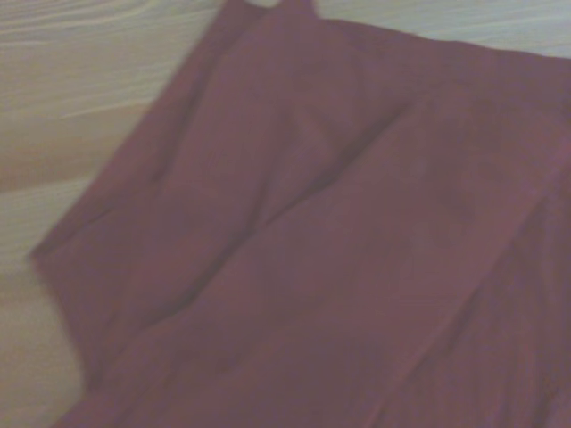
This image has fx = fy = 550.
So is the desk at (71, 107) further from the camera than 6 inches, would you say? yes
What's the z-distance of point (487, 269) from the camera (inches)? 9.2 inches
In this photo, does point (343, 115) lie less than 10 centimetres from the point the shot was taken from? no
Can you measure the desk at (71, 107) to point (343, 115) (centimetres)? 14.9 centimetres
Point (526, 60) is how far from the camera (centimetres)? 27.2 centimetres
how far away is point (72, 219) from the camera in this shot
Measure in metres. 0.294 metres
